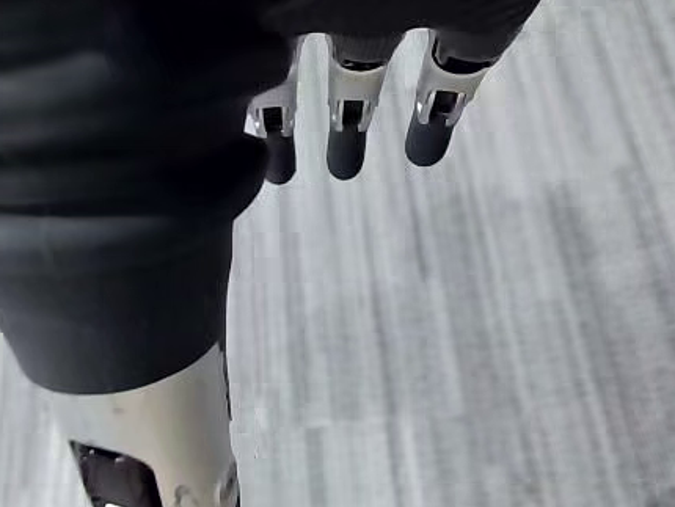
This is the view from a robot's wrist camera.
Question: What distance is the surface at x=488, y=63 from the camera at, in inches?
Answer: It's 5.3 inches away.

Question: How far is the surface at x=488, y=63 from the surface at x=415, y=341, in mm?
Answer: The distance is about 425 millimetres.

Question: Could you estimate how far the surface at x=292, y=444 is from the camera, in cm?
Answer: 52.2 centimetres.

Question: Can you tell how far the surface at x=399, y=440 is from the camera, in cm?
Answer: Looks like 50.1 centimetres.

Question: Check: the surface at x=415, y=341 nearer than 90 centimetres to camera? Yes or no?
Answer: Yes

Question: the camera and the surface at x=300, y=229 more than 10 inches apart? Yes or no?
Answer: Yes

